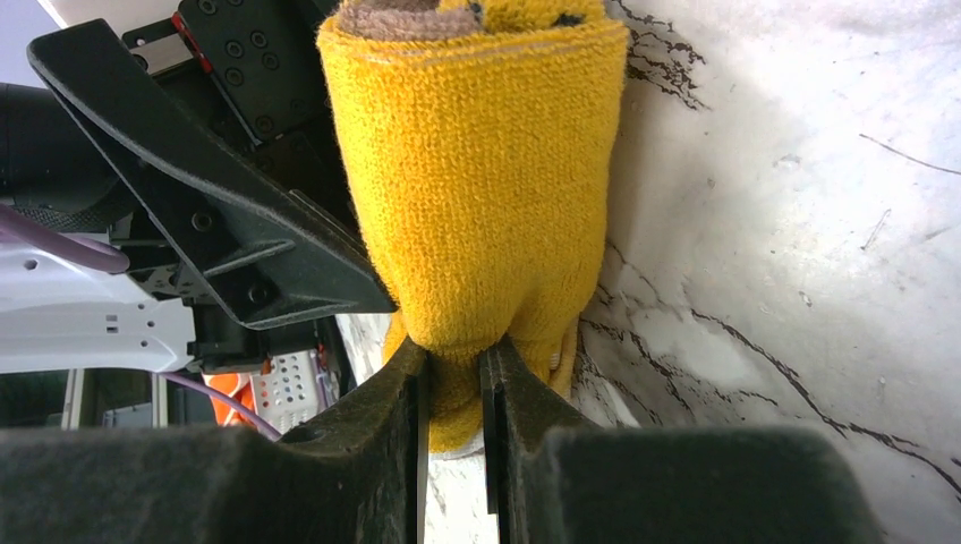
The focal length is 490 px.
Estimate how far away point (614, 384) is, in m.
0.143
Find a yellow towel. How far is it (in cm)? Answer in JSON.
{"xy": [475, 113], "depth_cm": 9.6}
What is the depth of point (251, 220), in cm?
14.8
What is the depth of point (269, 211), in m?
0.132
